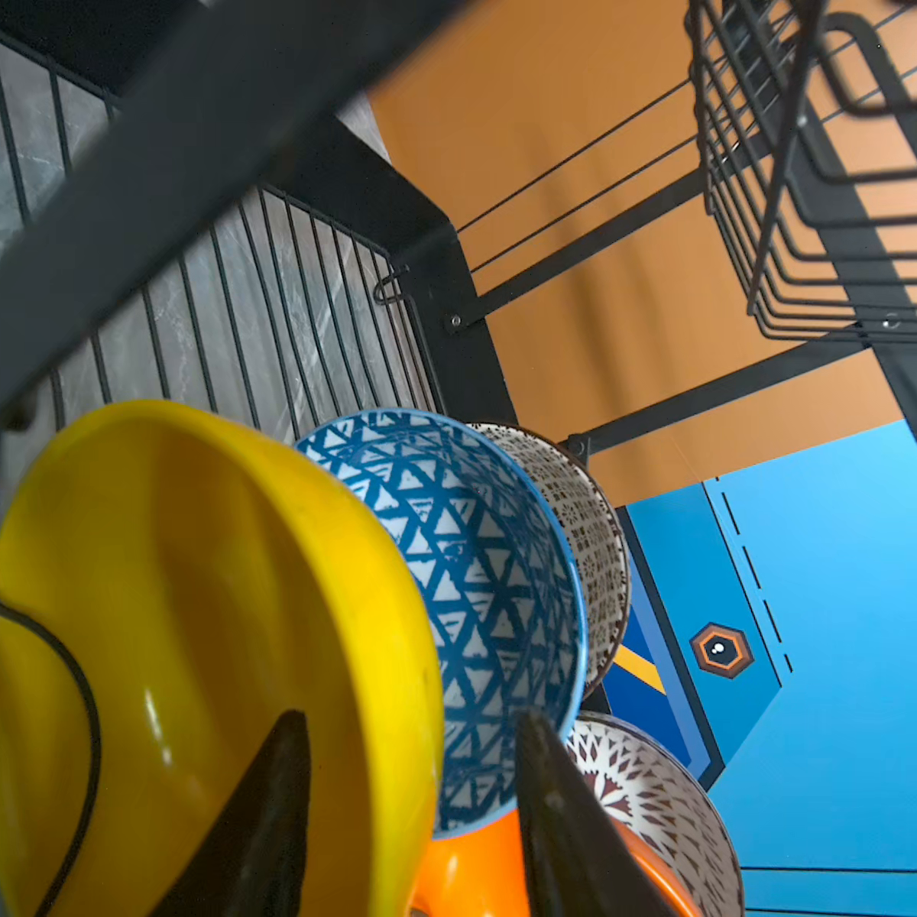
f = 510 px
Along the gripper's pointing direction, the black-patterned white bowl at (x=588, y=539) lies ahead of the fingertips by 9.3 cm.
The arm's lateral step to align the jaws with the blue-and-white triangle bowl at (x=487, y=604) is 1.8 cm to the right.
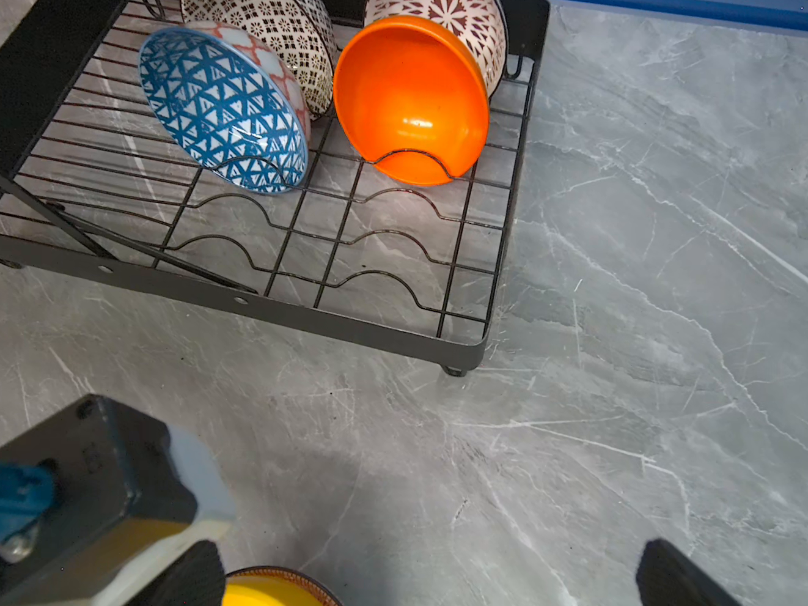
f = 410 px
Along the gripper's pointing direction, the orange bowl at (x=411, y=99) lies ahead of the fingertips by 30.1 cm.
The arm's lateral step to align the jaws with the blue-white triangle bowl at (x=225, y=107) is 16.8 cm to the left.
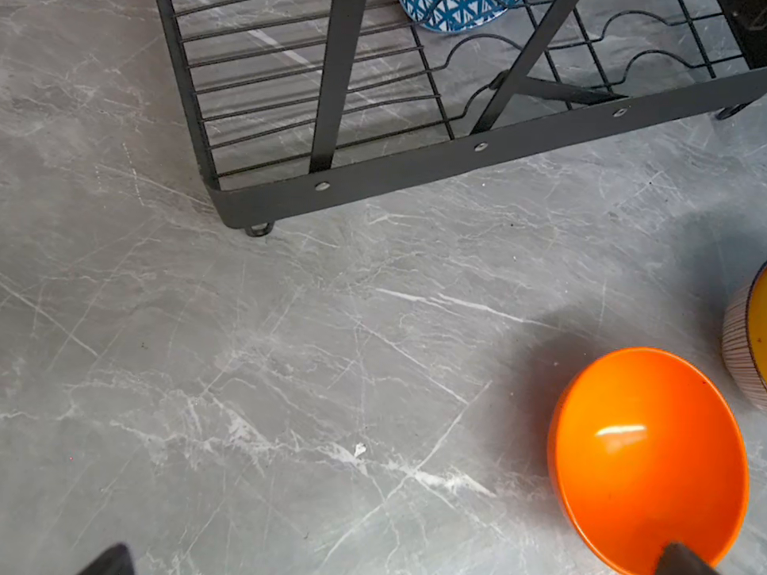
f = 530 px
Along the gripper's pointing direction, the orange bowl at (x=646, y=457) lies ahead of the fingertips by 17.6 cm.
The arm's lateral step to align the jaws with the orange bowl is 14.7 cm to the right.
